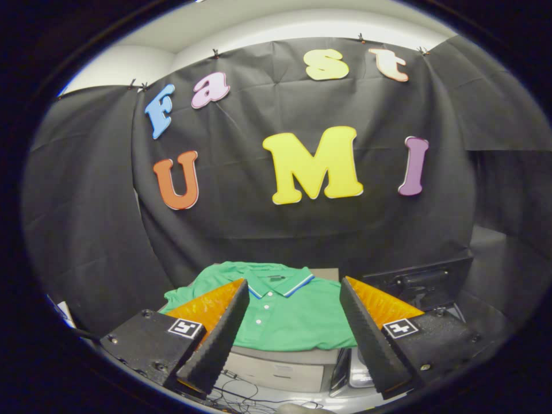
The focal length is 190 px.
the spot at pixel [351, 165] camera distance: 0.66 m
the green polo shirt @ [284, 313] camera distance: 0.30 m
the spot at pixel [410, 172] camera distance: 0.62 m
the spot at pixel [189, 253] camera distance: 0.93 m
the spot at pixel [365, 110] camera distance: 0.59 m
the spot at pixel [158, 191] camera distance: 0.91 m
